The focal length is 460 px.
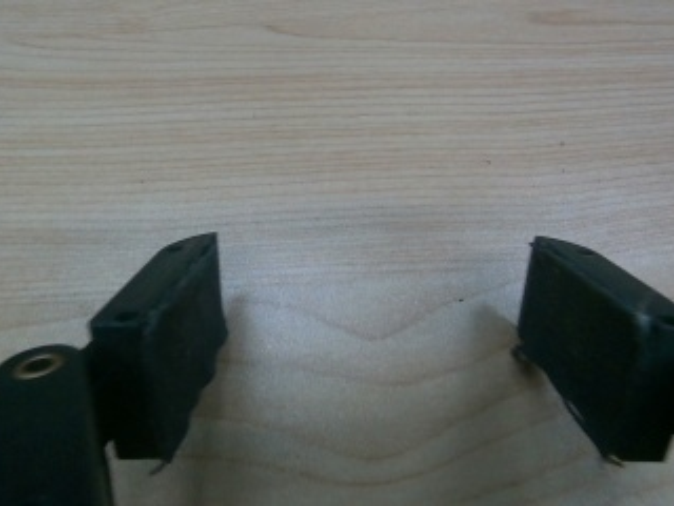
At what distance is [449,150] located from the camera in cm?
14.6

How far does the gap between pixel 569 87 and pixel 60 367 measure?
0.554ft

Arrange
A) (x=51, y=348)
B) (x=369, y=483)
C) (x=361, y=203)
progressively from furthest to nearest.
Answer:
(x=361, y=203), (x=369, y=483), (x=51, y=348)

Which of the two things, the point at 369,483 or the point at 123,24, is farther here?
the point at 123,24

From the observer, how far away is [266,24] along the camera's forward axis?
0.168 meters

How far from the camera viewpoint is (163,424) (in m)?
0.069

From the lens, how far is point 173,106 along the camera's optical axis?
0.149m

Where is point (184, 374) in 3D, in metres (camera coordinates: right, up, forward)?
(-0.026, -0.020, 0.076)

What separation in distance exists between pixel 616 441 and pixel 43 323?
12.9cm

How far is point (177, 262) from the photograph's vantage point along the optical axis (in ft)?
0.272

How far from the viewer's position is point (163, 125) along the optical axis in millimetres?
146

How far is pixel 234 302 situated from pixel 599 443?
0.086 m

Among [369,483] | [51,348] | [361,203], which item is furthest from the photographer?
[361,203]

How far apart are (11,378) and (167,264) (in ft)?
0.097

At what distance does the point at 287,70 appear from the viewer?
15.8cm

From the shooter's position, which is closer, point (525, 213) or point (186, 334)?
point (186, 334)

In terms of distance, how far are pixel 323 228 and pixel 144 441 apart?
77mm

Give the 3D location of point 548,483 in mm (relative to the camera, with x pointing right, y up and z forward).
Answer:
(49, -54, 106)

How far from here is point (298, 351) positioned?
4.58 inches

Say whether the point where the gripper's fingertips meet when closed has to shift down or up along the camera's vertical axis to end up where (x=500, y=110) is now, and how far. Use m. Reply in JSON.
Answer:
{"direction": "up", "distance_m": 0.055}

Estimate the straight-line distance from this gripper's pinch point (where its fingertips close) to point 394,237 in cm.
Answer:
2.3

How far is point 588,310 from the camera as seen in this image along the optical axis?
0.077 m

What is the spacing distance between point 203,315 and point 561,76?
0.147m

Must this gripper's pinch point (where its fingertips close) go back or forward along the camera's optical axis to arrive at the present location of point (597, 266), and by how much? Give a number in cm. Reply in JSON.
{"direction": "back", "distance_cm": 3.2}

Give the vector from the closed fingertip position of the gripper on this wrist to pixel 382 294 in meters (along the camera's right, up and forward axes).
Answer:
(0.004, -0.004, 0.010)

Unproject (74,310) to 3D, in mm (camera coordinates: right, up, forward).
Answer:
(-69, -15, 118)
